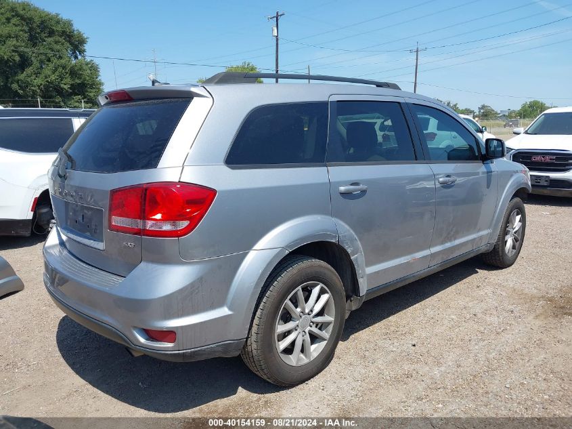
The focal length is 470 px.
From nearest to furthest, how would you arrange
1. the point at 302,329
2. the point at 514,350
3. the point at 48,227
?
the point at 302,329, the point at 514,350, the point at 48,227

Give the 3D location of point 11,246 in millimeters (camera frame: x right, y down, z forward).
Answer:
(-3733, 433, 6379)

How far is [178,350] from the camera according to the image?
97.0 inches

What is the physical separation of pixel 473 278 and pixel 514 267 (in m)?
0.73

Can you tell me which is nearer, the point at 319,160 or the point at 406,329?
the point at 319,160

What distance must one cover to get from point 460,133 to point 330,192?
7.01ft

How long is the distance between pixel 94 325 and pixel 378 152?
226cm

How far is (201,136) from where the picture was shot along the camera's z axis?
2.53m

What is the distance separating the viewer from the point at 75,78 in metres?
44.9

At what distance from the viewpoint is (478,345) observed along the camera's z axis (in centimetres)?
357

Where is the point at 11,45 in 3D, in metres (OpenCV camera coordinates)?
(-24.42, -15.01, 41.72)

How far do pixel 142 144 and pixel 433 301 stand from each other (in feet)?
10.2

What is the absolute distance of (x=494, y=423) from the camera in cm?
266

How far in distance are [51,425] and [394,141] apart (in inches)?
119

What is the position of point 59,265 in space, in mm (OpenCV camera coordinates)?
(-1429, 320, 2951)

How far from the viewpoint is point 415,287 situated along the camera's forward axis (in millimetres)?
4840

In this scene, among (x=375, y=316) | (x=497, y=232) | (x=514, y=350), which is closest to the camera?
(x=514, y=350)

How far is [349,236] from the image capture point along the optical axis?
3.14 m

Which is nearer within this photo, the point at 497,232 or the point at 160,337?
the point at 160,337

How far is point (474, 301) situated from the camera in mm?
4406

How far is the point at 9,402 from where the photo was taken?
2.87m

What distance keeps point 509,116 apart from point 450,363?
81.4 metres

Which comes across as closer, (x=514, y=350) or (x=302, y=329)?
(x=302, y=329)
